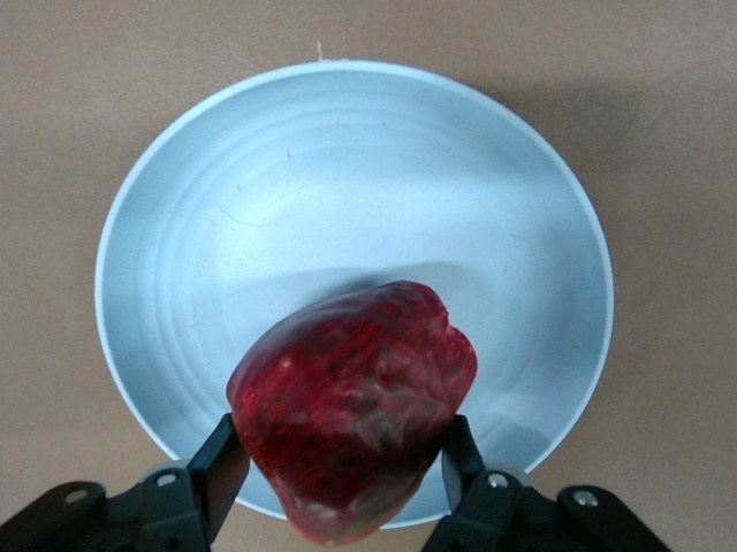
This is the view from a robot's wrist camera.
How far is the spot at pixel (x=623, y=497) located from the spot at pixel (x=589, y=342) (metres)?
0.117
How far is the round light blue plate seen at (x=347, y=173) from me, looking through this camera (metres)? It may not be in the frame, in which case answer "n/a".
0.174
